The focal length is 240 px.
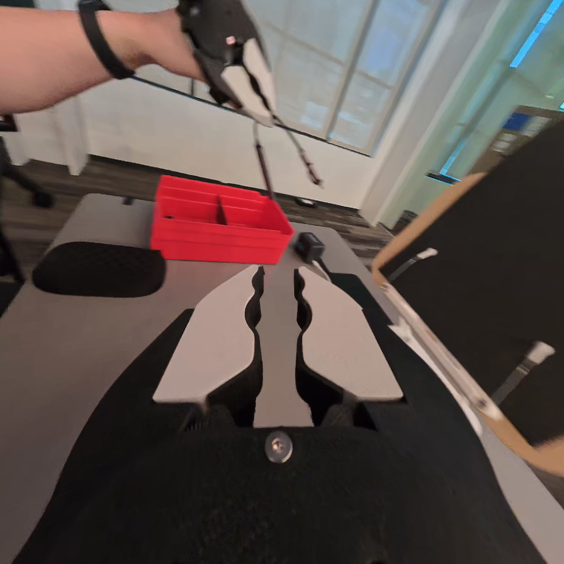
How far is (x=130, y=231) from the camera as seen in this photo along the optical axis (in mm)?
530

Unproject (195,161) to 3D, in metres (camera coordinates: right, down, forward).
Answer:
(-0.931, -1.306, 2.556)

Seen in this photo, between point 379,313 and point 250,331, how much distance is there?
55.9 centimetres

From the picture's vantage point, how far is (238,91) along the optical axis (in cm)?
30.3

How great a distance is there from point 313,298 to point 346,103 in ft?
11.11

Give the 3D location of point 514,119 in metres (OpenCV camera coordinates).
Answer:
(2.259, -1.576, 2.302)

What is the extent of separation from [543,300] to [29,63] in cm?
66.9

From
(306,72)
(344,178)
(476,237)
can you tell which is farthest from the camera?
(344,178)

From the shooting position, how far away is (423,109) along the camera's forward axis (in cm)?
273.0

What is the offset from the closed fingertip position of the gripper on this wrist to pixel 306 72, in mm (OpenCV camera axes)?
(249, -2128, 2268)

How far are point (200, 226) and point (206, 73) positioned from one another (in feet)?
0.78

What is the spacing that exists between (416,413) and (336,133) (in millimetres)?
3419

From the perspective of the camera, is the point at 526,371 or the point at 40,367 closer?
the point at 526,371

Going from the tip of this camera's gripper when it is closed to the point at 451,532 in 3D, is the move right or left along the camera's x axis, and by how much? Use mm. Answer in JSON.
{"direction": "right", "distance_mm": 30}

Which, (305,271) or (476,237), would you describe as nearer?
(305,271)

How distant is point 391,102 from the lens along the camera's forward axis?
9.319 feet

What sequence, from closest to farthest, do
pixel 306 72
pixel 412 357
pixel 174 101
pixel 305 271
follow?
pixel 412 357
pixel 305 271
pixel 174 101
pixel 306 72

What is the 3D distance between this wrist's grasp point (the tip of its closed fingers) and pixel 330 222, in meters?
3.00

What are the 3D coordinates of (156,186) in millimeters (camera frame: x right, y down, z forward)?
(-1220, -921, 2293)

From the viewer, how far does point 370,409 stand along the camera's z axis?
61mm

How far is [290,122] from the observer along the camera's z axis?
2.66 meters

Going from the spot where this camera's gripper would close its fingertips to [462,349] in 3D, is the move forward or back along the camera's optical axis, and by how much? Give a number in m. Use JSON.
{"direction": "forward", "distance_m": 0.163}

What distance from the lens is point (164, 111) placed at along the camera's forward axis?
87.29 inches

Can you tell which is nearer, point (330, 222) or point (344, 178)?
point (330, 222)

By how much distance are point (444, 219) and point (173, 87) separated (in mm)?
2762

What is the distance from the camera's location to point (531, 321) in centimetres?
27.2

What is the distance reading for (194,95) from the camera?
7.397 feet
